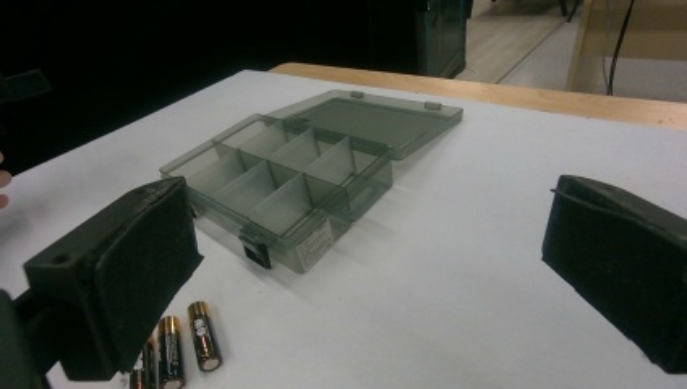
Comparing the spot at pixel (597, 347) and the spot at pixel (423, 198), the smaller distance from the camera belongs to the spot at pixel (597, 347).
Seen from the camera, of the spot at pixel (601, 354) and the spot at pixel (563, 29) the further one is the spot at pixel (563, 29).
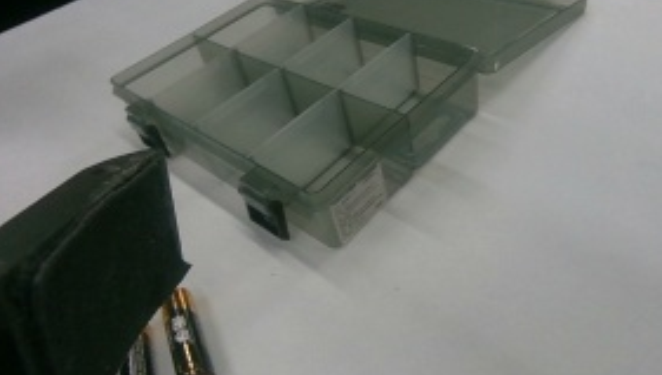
Comparing the spot at pixel (354, 350) and the spot at pixel (133, 79), the smaller distance from the camera belongs to the spot at pixel (354, 350).
Seen from the camera, of the spot at pixel (95, 50) and the spot at pixel (634, 173) the further one is the spot at pixel (95, 50).
